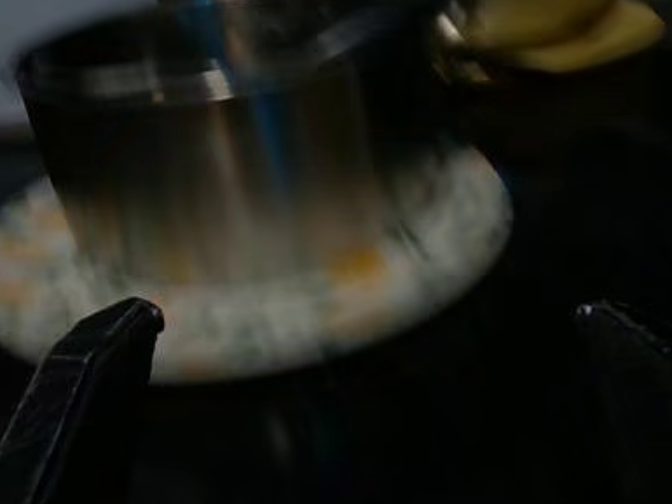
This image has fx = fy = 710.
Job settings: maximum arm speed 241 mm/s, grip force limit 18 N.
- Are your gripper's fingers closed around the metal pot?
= No, the fingers are apart and not holding the pot.
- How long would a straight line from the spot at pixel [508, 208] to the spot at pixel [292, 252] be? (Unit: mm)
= 96
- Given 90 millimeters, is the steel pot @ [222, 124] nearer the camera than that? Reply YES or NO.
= NO
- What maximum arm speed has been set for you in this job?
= 241 mm/s
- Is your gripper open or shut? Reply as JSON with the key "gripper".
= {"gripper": "open"}
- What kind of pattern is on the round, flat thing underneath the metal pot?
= Blurry orange and green patches on white
